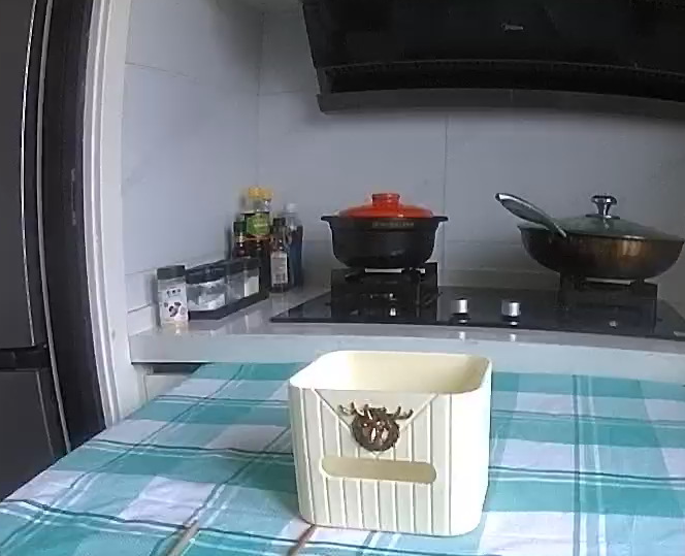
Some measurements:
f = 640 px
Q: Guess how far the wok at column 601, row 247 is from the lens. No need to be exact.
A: 103 cm.
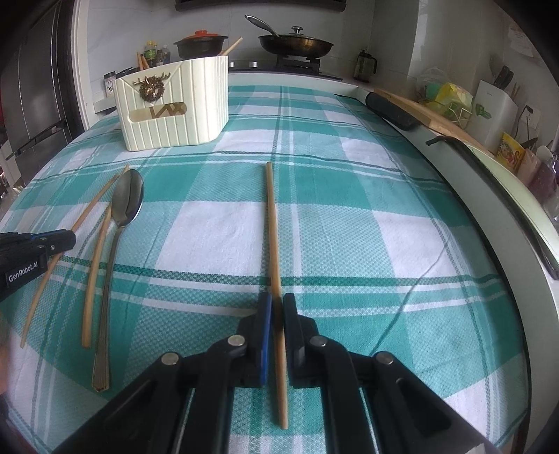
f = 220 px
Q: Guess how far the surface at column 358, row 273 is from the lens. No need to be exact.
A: 14 cm.
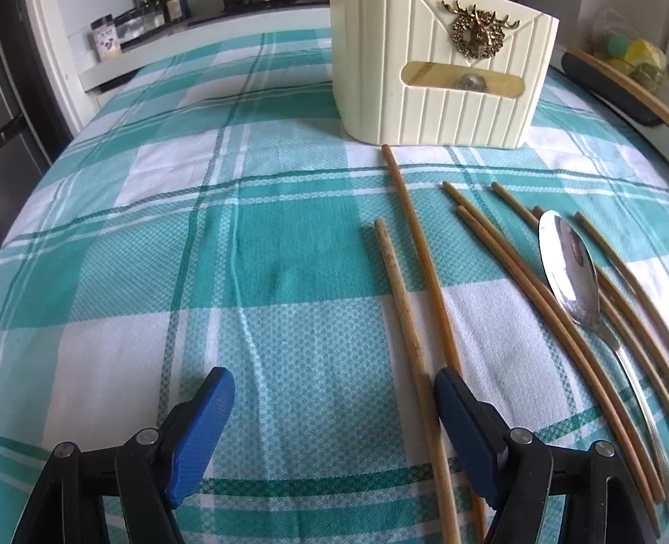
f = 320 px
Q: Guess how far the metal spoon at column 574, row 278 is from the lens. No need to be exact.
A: 13 cm.
